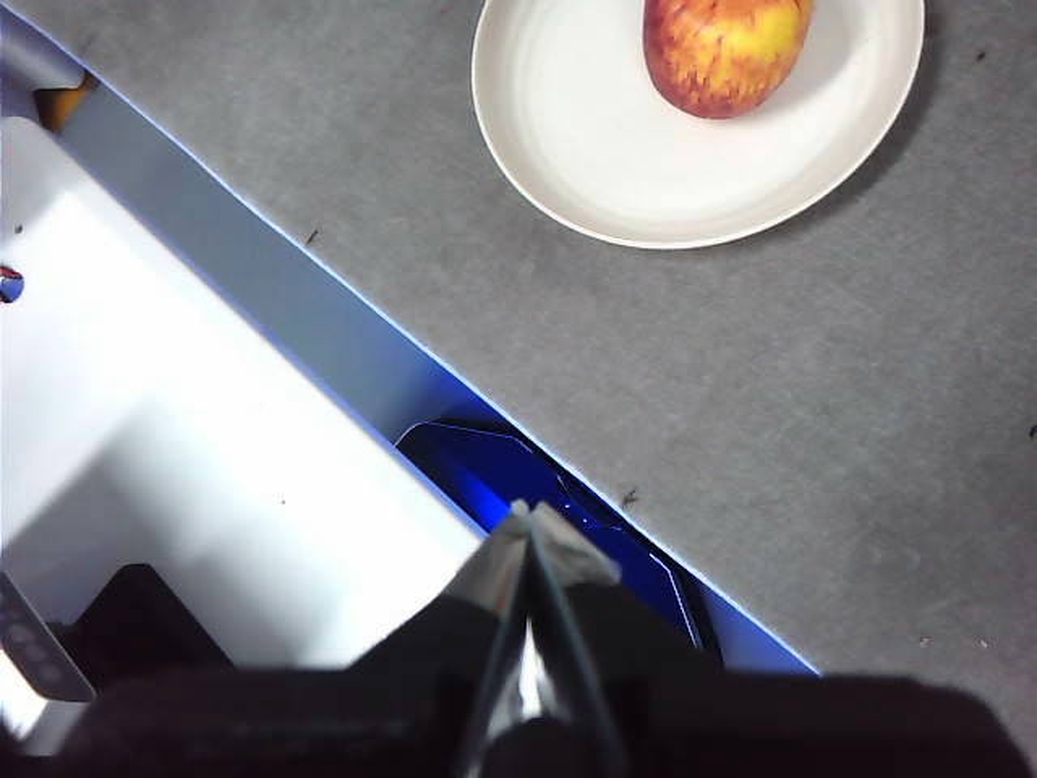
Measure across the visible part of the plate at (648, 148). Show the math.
Physical size ≈ 18.8 cm
Edge pixels: (478, 124), (891, 124)
Apparent size = 891 − 478 = 413 px
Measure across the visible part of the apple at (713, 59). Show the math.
Physical size ≈ 6.3 cm
Edge pixels: (645, 59), (796, 59)
Apparent size = 796 − 645 = 151 px
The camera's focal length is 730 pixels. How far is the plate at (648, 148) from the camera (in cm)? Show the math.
Distance = focal length × physical size ÷ apparent size = 730 × 18.8 ÷ 413 = 33.2 cm
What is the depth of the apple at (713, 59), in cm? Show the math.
Distance = focal length × physical size ÷ apparent size = 730 × 6.3 ÷ 151 = 30.5 cm
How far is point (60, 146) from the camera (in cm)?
49.6
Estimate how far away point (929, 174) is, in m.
0.32
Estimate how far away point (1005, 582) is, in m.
0.29
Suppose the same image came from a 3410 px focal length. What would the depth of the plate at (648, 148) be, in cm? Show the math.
Distance = focal length × physical size ÷ apparent size = 3410 × 18.8 ÷ 413 = 155.2 cm
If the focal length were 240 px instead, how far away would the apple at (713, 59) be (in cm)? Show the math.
Distance = focal length × physical size ÷ apparent size = 240 × 6.3 ÷ 151 = 10.0 cm
